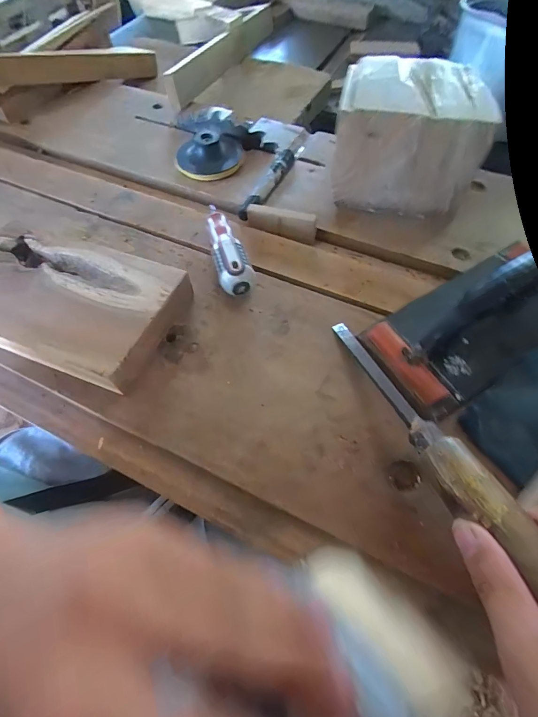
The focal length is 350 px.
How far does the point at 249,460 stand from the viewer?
0.27 meters

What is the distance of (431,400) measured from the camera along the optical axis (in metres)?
0.28

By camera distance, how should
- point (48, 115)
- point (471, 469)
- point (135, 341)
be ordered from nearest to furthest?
point (471, 469), point (135, 341), point (48, 115)

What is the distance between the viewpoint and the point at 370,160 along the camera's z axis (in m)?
0.37

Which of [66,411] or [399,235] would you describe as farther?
[399,235]

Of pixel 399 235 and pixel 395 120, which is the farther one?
pixel 399 235

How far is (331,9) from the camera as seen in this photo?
91.2 cm

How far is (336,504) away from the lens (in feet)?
0.85

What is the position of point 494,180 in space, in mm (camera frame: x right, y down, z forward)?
(291, -230, 451)

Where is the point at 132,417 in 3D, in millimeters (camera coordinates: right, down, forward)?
(-115, 50, 294)

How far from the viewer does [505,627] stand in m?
0.14

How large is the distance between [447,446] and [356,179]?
1.027 ft

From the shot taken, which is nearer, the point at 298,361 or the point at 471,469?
the point at 471,469

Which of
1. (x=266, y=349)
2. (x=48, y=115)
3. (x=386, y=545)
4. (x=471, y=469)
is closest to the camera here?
(x=471, y=469)

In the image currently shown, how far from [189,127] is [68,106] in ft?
0.71

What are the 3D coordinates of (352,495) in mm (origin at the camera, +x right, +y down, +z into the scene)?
(63, 104, 265)

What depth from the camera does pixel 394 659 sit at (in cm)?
16.2

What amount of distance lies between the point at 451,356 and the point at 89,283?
338 mm

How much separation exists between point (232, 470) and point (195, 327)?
145 mm

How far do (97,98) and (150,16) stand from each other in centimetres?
61.4

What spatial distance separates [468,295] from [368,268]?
12.1cm

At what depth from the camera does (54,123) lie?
1.743 feet

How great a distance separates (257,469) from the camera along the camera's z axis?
0.891ft
